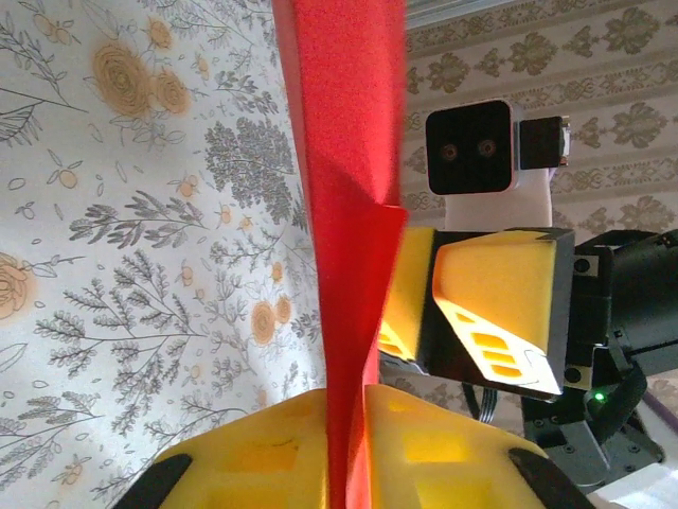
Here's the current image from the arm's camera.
i need the depth for the thin red sheet at x=344, y=159
Measure in cm. Format: JSON -> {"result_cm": 8.0}
Work out how far the point at x=601, y=303 is from the camera's viewpoint. Measure in cm. Format: JSON -> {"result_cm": 15.7}
Depth estimate for the point at x=197, y=216, please. Measure in cm. Format: JSON -> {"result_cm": 30.6}
depth of the point at x=236, y=302
Measure in cm. Format: JSON -> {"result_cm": 34.3}
How far into the scene is the point at x=132, y=415, counting from the camera (cm)? Format: JSON -> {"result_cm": 23.7}
Going by depth from the camera, is the point at x=209, y=467 the nearer one relative to the point at x=292, y=147? Format: JSON -> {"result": true}
